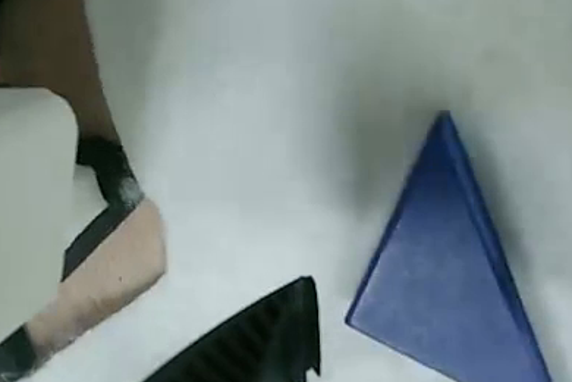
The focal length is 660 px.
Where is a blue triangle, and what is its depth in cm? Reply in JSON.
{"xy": [439, 300], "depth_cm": 15.1}
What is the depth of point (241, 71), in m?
0.138
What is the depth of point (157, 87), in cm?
14.3
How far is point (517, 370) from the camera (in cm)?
15.6
